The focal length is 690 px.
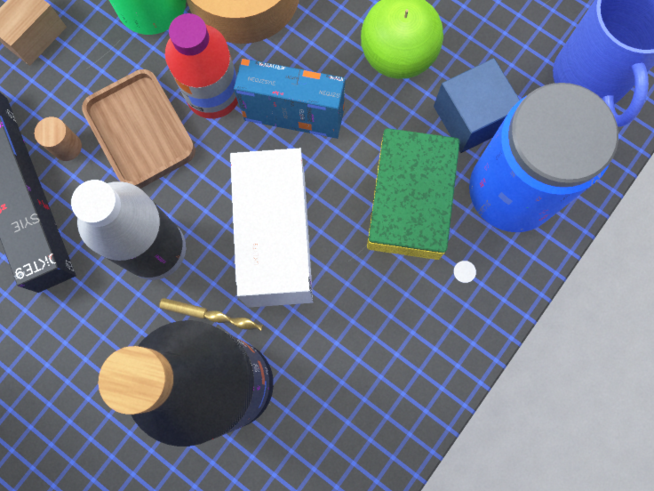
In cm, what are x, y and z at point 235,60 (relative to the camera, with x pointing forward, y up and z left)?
(66.6, 17.9, 9.0)

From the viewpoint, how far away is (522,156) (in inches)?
19.19

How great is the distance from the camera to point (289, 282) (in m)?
0.54

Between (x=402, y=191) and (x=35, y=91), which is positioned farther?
(x=35, y=91)

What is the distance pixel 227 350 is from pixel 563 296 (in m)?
1.04

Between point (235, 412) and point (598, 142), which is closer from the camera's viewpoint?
point (235, 412)

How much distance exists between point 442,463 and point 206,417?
95.7 centimetres

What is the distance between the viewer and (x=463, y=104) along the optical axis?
1.963ft

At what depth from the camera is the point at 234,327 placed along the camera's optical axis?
614 mm

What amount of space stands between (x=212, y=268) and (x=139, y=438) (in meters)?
0.16

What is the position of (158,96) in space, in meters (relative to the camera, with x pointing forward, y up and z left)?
(0.656, 0.143, 0.161)

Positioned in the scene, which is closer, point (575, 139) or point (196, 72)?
point (575, 139)

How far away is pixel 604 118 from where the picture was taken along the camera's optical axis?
49.1cm

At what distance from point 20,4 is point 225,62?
219 mm

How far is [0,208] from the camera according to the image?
593 mm

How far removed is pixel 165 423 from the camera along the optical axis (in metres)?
0.38

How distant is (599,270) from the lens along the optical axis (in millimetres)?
1327
